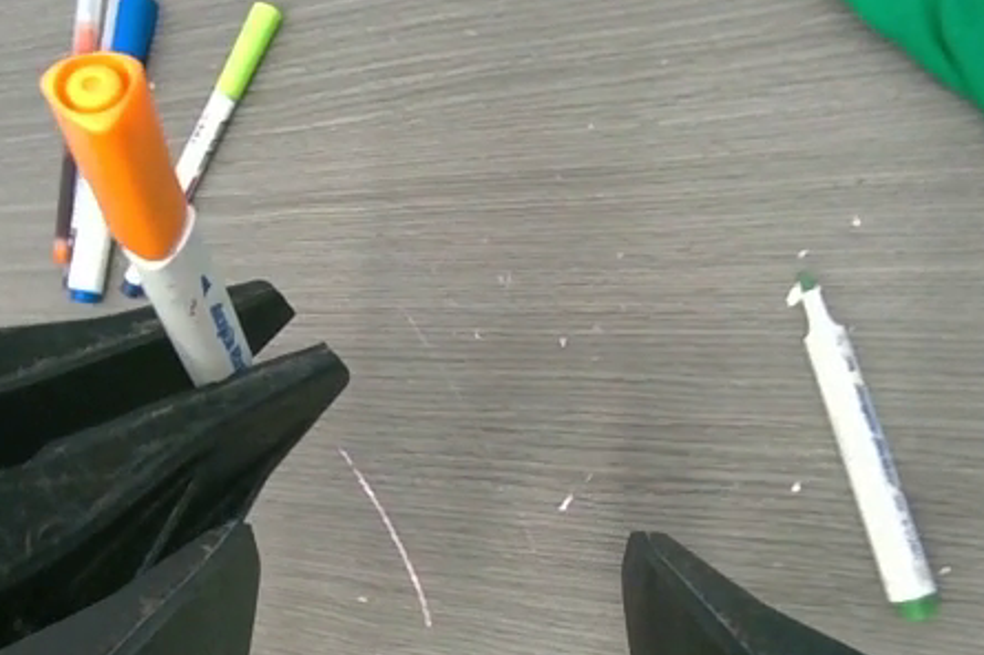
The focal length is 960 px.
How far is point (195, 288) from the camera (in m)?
0.155
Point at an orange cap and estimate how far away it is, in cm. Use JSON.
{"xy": [96, 89], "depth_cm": 11.7}
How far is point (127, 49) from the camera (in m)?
0.431
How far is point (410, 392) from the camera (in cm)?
37.2
